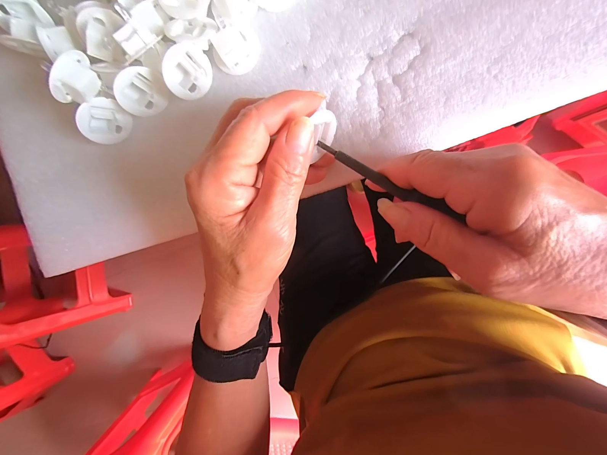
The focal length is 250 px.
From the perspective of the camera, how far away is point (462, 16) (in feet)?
0.52

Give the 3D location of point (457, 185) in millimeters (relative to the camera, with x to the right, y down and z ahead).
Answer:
(69, -19, 115)

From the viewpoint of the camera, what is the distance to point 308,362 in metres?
0.30

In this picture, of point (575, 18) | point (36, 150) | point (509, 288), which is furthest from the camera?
point (36, 150)

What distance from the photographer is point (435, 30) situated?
0.532ft

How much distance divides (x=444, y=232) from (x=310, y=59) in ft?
0.47

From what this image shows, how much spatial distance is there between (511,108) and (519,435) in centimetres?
19.9

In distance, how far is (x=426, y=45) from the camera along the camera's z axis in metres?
0.16

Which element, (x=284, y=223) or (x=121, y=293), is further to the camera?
(x=121, y=293)

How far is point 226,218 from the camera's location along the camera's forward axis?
130 mm

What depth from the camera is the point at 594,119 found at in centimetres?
63.6

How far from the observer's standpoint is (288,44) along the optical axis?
0.577 feet

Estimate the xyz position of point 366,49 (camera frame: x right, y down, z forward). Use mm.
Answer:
(43, -119, 171)

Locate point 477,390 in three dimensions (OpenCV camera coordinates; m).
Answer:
(0.135, 0.126, 0.197)

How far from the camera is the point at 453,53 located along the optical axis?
16.1 cm

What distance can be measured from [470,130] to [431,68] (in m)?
0.05

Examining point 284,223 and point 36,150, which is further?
point 36,150

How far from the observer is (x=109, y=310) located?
100.4 cm

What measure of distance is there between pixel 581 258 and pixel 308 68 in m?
0.18

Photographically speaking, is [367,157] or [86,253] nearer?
[367,157]

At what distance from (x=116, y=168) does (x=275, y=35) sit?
0.16 metres

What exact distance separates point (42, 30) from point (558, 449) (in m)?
0.41

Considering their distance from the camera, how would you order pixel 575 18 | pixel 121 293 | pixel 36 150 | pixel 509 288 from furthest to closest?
1. pixel 121 293
2. pixel 36 150
3. pixel 575 18
4. pixel 509 288
